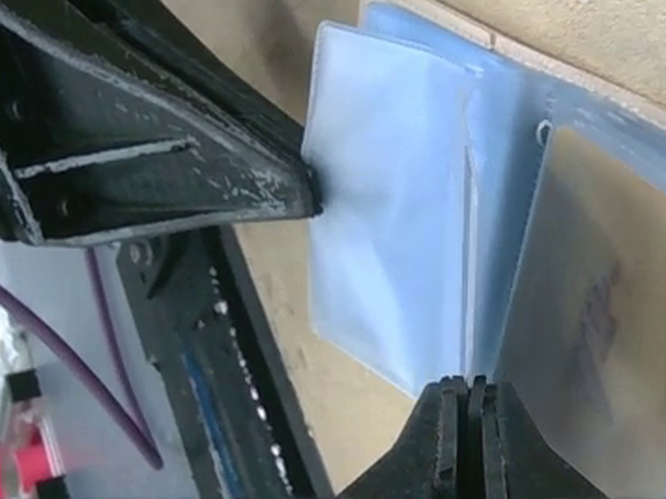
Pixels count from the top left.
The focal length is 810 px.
depth check: point column 118, row 486 beyond point column 302, row 413?
yes
From this vantage point, how far off is point column 128, row 118 (cm)?
22.4
Camera distance of point column 10, row 223 (cm)?
24.3
Which is more close to camera, point column 489, row 447 or point column 612, row 146?
point column 489, row 447
Give me the direct distance from point column 118, row 486 to point column 302, row 413. I need it in cm.
34.3
What depth would a depth sensor at the camera report for point column 440, row 438 (cm)?
10.7
